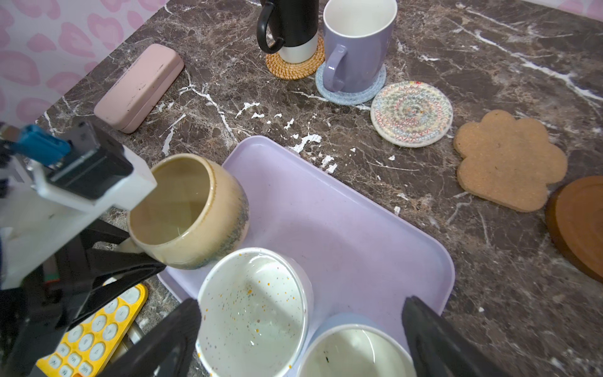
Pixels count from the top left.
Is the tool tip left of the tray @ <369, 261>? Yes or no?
Yes.
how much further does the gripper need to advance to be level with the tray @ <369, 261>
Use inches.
4.8 inches.
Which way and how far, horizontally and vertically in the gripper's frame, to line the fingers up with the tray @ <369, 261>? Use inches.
Right by 3.3 inches and down by 3.7 inches.
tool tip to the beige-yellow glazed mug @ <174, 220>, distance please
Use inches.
7.7 inches.
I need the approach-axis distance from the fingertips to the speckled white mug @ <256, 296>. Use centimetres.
10.4 centimetres.
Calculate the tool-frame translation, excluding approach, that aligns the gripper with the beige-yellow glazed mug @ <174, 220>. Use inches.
Left by 5.3 inches and down by 1.9 inches.
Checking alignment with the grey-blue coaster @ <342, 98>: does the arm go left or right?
Right.
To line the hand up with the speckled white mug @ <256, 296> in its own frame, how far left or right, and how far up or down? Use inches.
Left by 1.9 inches and down by 5.0 inches.
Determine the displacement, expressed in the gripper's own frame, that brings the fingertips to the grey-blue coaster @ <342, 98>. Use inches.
Right by 2.7 inches, up by 2.2 inches and forward by 11.1 inches.
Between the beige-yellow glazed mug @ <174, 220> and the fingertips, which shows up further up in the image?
The beige-yellow glazed mug @ <174, 220>.
